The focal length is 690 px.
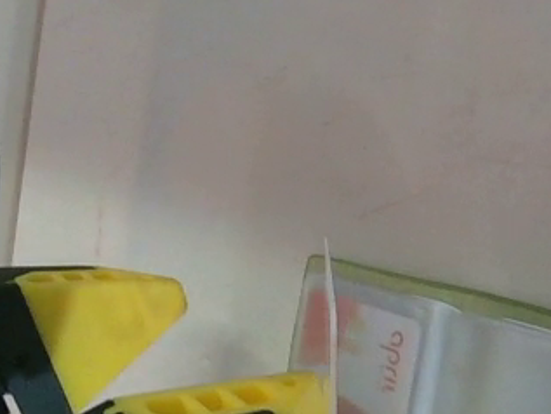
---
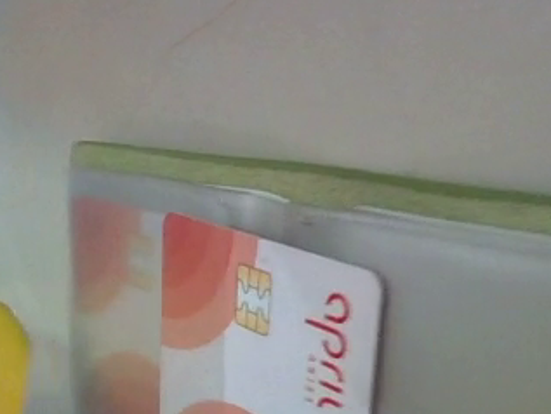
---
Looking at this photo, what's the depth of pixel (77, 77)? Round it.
0.19 metres
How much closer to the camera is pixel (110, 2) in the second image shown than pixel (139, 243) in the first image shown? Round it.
0.23 metres
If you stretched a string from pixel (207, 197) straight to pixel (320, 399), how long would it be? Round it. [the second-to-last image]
0.17 metres
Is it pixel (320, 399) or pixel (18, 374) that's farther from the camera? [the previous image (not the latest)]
pixel (18, 374)
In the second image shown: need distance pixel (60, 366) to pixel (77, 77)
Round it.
0.09 metres
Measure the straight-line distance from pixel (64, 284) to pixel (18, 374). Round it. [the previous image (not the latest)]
0.04 metres
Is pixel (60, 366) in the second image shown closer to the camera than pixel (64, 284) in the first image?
yes
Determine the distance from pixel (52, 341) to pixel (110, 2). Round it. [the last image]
0.11 metres
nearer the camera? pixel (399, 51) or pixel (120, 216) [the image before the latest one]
pixel (399, 51)
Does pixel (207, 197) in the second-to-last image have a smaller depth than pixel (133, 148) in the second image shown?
no
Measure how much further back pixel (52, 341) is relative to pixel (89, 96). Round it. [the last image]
0.03 metres
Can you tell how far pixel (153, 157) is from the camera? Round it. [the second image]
0.16 metres
